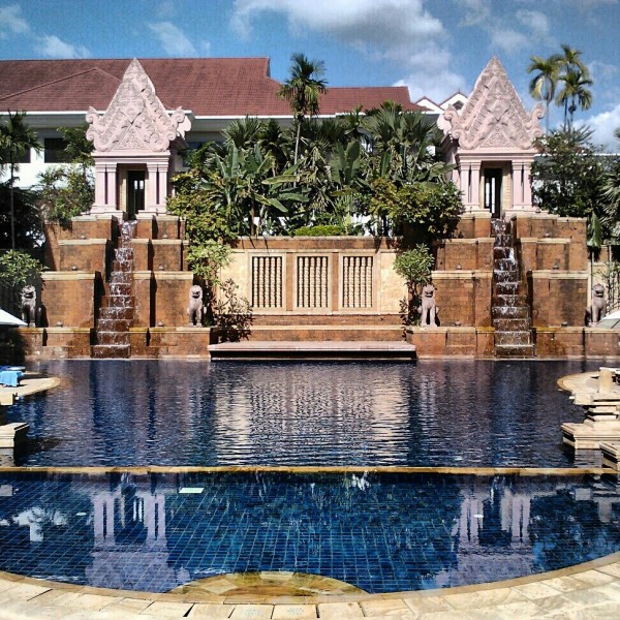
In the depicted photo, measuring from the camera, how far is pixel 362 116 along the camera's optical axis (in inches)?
1297

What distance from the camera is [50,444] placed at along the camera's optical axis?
32.9 ft

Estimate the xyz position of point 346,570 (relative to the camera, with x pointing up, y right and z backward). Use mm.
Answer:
(-1961, 276, -5605)

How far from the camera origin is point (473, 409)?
13.1 metres

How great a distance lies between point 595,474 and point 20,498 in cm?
623

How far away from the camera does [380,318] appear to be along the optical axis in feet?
86.4

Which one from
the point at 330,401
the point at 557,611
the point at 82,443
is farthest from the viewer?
the point at 330,401

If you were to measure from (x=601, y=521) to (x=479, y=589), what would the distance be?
7.77 feet

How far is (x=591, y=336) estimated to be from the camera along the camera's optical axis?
23.5m

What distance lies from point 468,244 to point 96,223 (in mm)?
13480

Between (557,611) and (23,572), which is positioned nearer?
(557,611)

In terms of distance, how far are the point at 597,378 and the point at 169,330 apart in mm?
12922

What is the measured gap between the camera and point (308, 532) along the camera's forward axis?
650 cm

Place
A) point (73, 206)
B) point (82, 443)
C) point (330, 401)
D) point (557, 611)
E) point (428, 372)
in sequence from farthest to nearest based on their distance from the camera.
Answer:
point (73, 206) > point (428, 372) > point (330, 401) > point (82, 443) > point (557, 611)

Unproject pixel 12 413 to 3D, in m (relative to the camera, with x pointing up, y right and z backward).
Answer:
(-1.75, -5.02, -12.60)

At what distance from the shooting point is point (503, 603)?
4703 millimetres

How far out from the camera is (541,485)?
8.04 metres

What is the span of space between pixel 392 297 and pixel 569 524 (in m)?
19.7

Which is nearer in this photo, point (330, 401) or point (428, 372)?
point (330, 401)

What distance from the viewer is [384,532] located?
6496mm

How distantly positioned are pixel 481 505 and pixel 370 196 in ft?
71.2

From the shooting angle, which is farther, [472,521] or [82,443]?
[82,443]

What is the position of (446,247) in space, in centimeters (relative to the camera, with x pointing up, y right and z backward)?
(216, 472, -2572)
